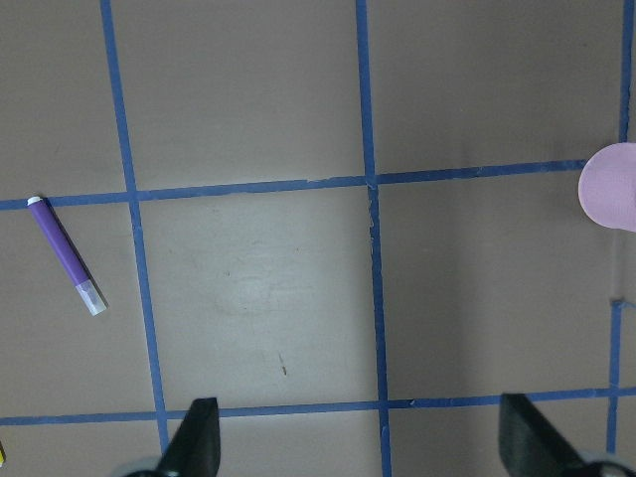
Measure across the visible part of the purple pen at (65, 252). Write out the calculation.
Actual span ≈ 13.4 cm
Edge pixels: (32, 196), (100, 311)
Apparent span = √((100 - 32)² + (311 - 196)²) = 134 px
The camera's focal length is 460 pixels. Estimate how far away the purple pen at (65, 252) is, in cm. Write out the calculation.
Distance = focal length × actual span / apparent span = 460 × 13.4 / 134 = 46.0 cm
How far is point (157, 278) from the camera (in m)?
0.48
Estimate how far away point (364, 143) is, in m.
0.45
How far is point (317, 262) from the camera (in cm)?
47.0
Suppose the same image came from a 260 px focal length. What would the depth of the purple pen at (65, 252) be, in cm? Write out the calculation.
Distance = focal length × actual span / apparent span = 260 × 13.4 / 134 = 26.0 cm
